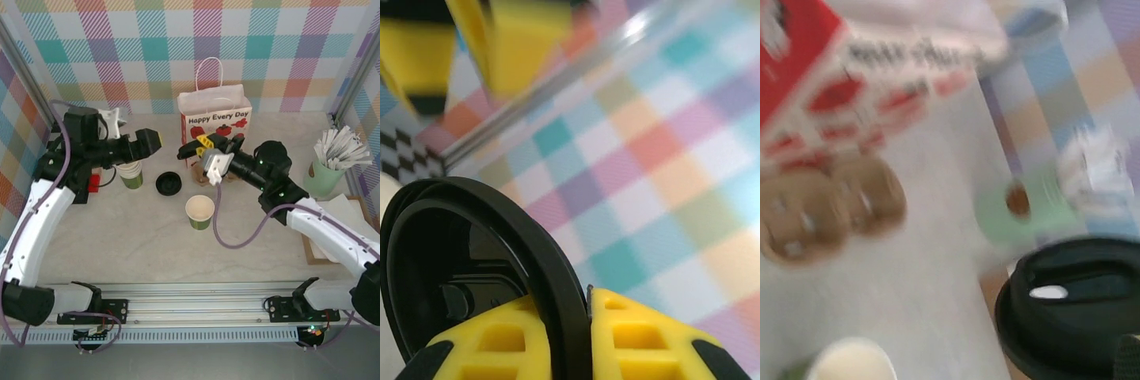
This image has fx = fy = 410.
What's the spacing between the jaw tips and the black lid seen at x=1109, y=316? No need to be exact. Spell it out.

Eight centimetres

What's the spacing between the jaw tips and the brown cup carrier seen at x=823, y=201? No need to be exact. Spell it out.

Thirty-nine centimetres

